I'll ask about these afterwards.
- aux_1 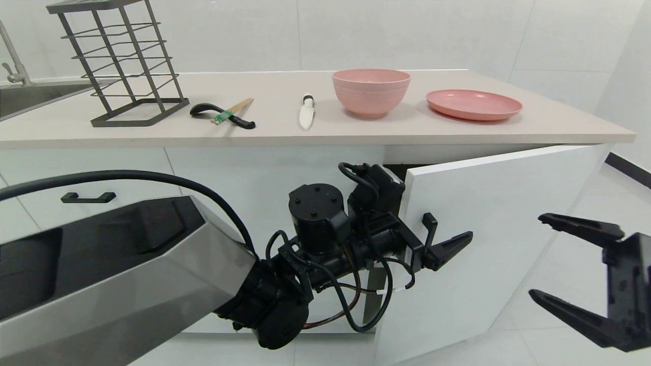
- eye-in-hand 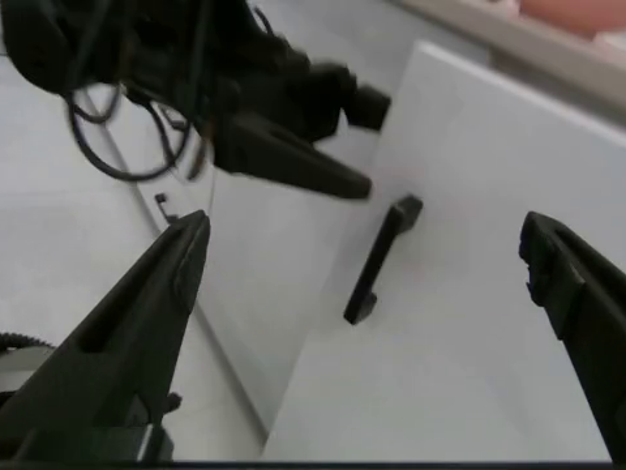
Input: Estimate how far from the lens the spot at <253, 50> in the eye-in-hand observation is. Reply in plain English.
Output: Roughly 9.5 inches.
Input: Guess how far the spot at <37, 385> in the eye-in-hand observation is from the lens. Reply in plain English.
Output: Somewhere near 2.8 inches.
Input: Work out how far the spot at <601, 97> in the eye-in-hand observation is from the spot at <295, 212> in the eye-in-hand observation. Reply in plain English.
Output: The distance is about 14.9 inches.
